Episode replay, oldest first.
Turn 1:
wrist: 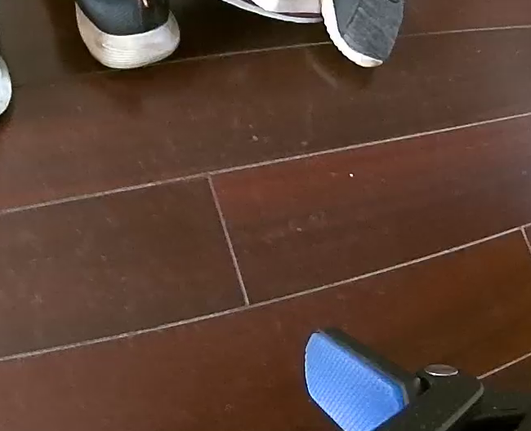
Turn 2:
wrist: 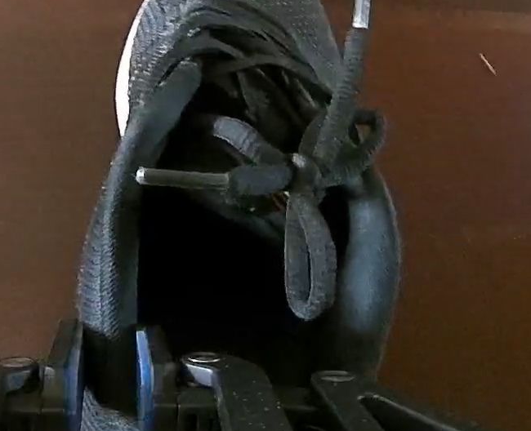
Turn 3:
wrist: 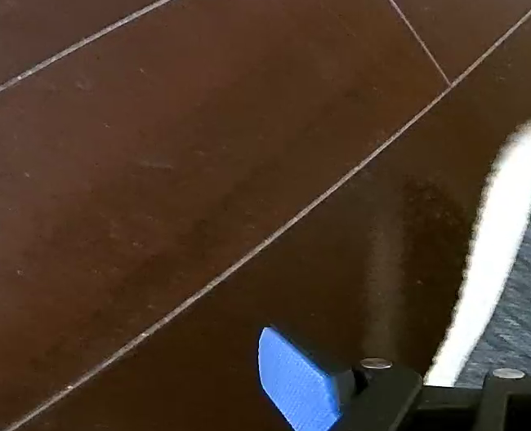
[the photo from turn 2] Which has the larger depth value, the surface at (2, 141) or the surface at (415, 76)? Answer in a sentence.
I think the surface at (415, 76).
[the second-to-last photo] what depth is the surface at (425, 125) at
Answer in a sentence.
The depth is 0.30 m.
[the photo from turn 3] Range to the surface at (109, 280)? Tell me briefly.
Maybe 0.25 m.
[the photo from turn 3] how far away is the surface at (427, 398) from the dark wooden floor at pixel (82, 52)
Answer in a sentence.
My estimate is 0.22 m.
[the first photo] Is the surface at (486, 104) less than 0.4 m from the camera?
no
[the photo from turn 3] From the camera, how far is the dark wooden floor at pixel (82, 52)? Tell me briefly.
0.26 m or so.
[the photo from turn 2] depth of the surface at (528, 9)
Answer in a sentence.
It's about 0.33 m away.
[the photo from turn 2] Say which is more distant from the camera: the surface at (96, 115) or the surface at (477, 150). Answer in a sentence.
The surface at (477, 150) is deeper.
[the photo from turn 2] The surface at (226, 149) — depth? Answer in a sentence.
The camera is 0.15 m from the surface at (226, 149).
